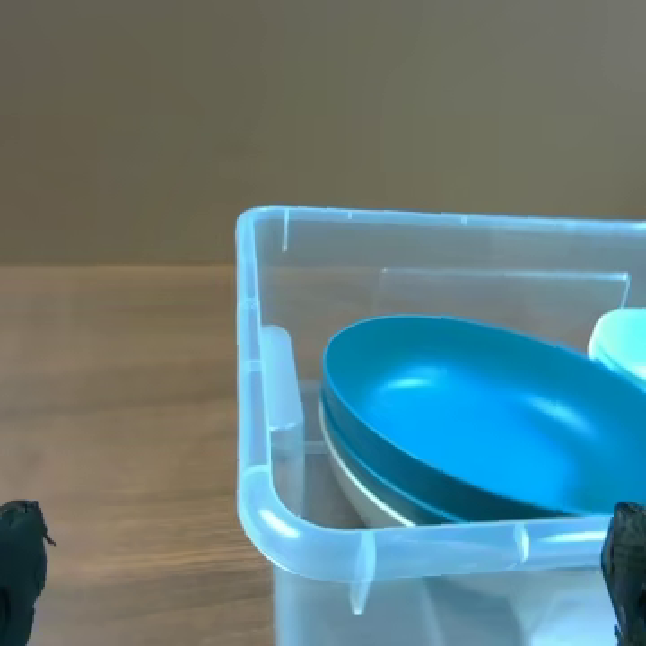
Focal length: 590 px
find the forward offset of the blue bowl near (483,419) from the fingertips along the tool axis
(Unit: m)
0.238 metres.
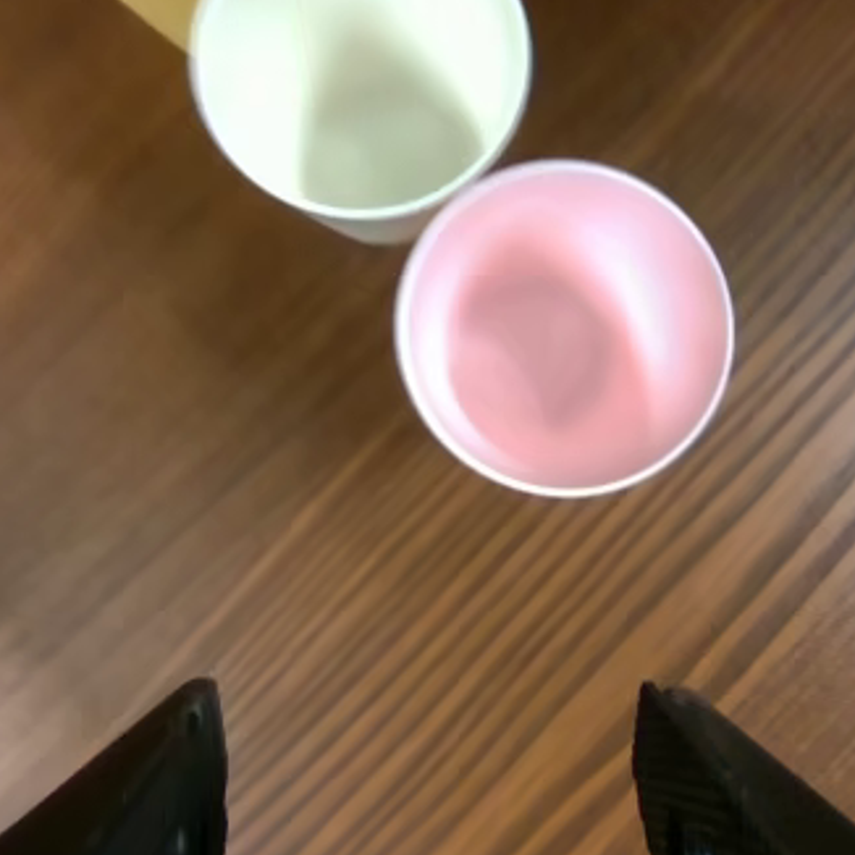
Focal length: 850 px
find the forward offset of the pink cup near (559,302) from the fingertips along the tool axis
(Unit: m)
0.191 metres.
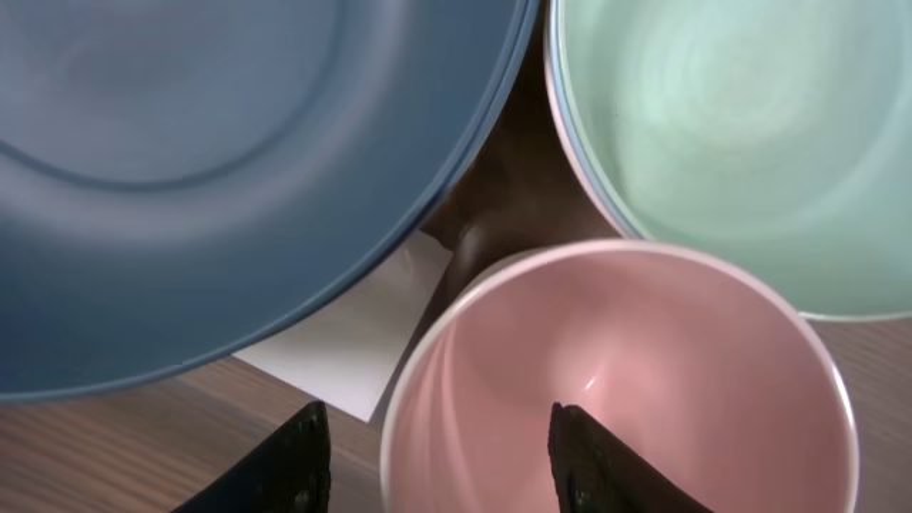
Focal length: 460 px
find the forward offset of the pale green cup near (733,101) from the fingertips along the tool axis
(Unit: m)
0.067 metres.
